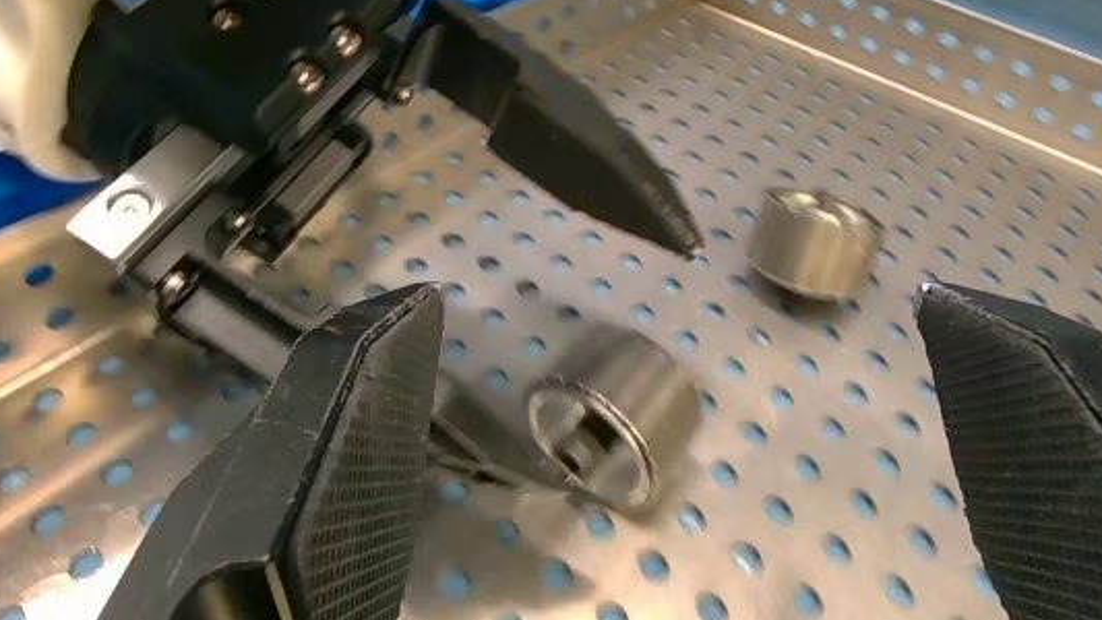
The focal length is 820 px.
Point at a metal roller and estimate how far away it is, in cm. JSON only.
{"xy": [617, 410], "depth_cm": 16.8}
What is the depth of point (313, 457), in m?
0.065
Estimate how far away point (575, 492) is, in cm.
18.8
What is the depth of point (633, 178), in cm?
17.4
